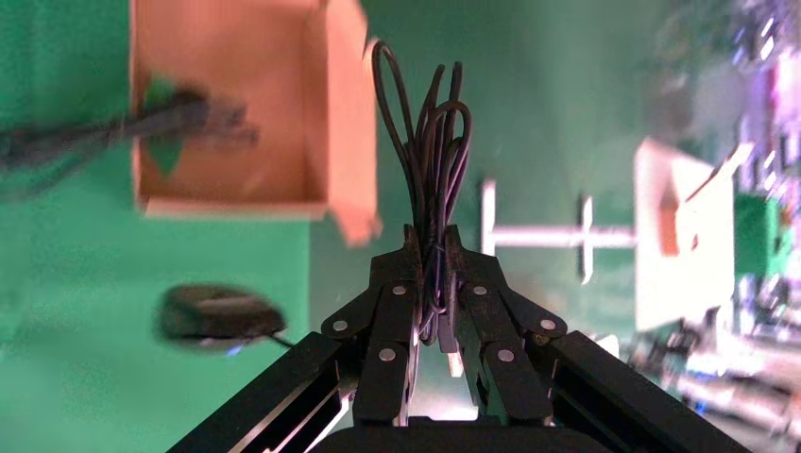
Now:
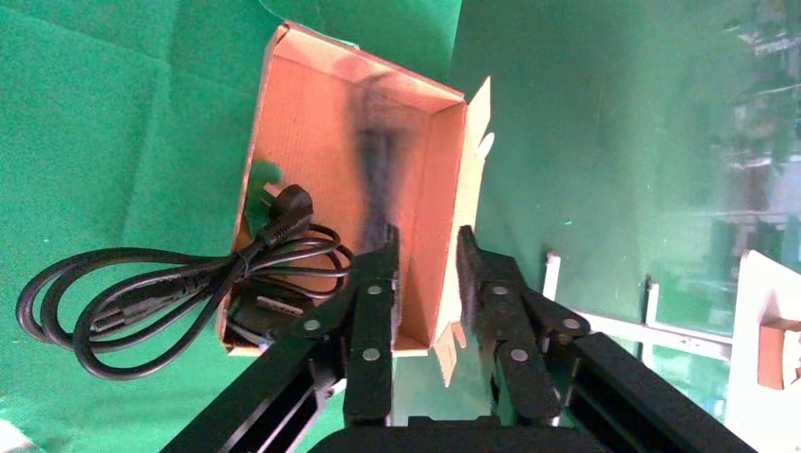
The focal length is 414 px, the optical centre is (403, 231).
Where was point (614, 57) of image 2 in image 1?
out of view
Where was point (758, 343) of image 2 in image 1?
[656, 224]
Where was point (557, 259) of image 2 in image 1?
[492, 184]
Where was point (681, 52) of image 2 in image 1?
out of view
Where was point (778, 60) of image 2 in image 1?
out of view
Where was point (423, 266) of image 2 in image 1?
[315, 146]
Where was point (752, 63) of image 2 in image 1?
out of view
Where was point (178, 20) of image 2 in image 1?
out of view
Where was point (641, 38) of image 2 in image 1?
out of view
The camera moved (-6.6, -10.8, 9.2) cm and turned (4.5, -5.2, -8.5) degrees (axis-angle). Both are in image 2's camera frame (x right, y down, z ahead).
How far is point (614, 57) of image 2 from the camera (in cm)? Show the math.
Same point in image 1: out of view, so can't triangulate
Depth ≈ 193.8 cm
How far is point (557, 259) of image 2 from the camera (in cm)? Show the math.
Same point in image 1: (492, 184)
Lens distortion: small
Without the rotation = (492, 184) rotated by (-4.5, 5.2, 8.5) degrees = (535, 233)
Disparity in y = 233 − 259 = -26 px
Pixels from centre = 233 − 231 = 2 px
Depth = (focal length × move down − pixels from centre × move ahead) ÷ disparity = (414 × (-10.8) − 2 × 9.2) ÷ (-26) = (-4471.2 − 18.4) ÷ (-26) = -4489.6 ÷ (-26) = 172.7 cm
